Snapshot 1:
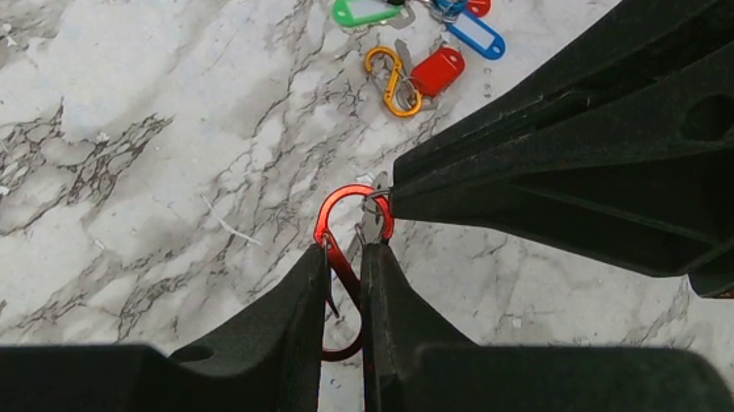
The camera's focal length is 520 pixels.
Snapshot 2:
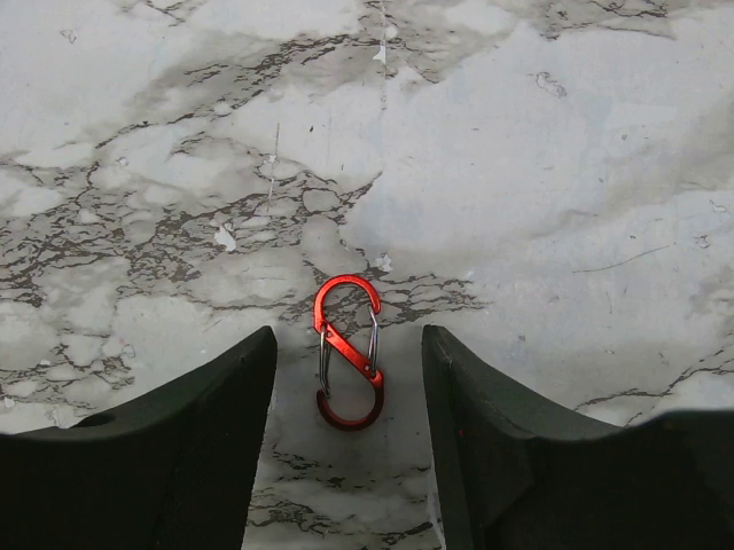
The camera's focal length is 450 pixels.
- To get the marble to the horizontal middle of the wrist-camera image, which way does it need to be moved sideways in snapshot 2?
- left
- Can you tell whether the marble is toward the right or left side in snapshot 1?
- left
